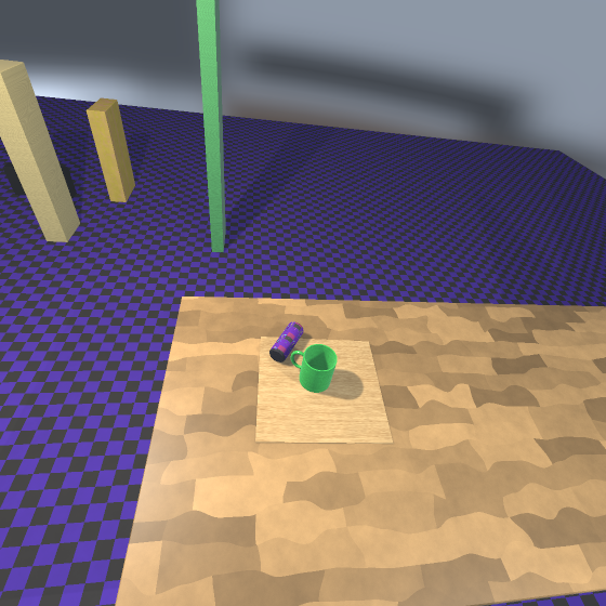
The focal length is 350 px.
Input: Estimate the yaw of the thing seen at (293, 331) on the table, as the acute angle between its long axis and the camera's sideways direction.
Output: About 65 degrees.
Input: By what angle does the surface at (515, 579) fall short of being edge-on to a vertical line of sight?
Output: About 90 degrees.
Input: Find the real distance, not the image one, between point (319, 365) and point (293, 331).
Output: About 5 in.
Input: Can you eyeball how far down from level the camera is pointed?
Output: About 43 degrees.
